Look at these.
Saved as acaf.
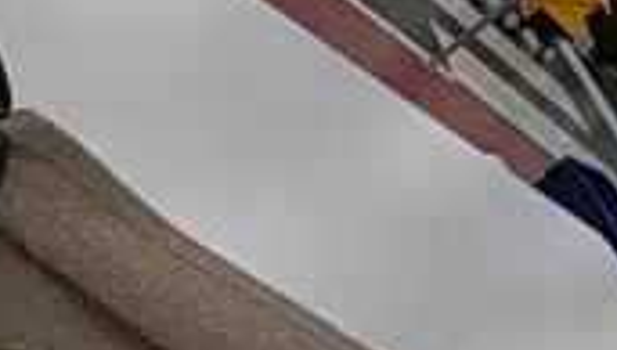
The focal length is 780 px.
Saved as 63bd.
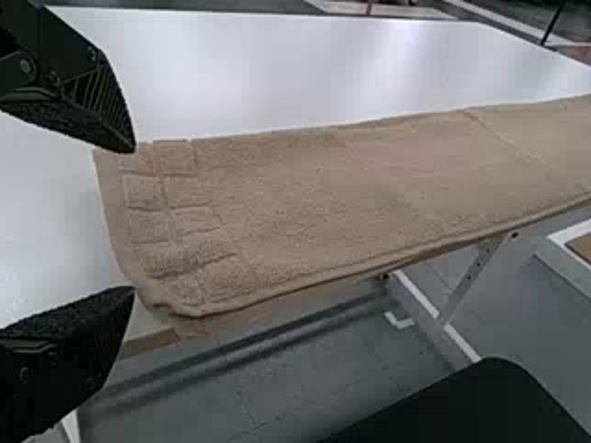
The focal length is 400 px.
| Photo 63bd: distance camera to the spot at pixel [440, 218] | 0.32 metres |
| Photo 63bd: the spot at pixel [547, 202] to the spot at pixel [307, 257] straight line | 0.25 metres |
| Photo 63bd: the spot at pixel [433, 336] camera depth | 1.19 metres |
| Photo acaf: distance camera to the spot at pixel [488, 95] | 4.62 metres |
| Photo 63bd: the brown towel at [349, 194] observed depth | 0.32 metres |
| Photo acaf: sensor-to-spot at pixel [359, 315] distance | 0.51 metres |
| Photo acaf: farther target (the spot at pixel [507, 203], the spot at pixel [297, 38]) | the spot at pixel [507, 203] |
